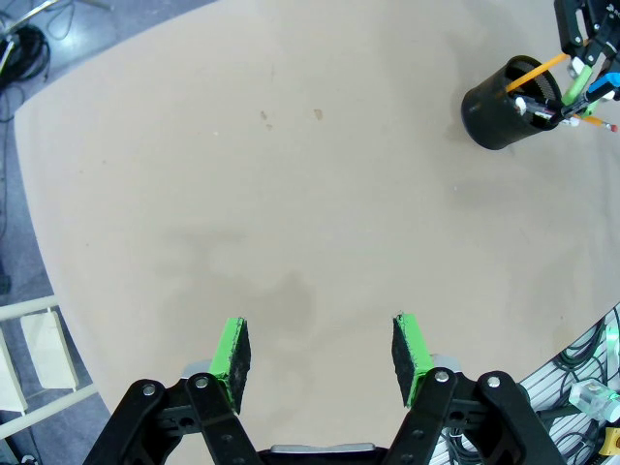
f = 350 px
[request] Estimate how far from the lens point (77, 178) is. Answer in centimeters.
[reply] Around 34.1 centimeters.
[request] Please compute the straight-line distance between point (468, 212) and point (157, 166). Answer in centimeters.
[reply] They're about 34.8 centimeters apart.
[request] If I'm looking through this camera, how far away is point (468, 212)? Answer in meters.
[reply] Somewhere near 0.372 meters.
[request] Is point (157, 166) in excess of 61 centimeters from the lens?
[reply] no
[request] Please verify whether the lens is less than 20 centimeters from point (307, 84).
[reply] no
